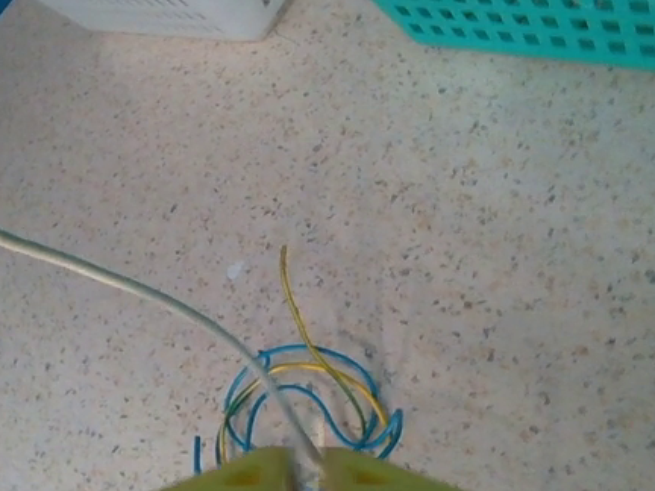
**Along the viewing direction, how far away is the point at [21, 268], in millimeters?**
348

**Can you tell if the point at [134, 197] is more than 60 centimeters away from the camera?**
no

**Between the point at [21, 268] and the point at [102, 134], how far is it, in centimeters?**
10.0

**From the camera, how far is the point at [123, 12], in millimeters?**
365

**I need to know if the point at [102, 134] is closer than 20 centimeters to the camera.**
no

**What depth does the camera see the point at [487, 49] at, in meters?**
0.258

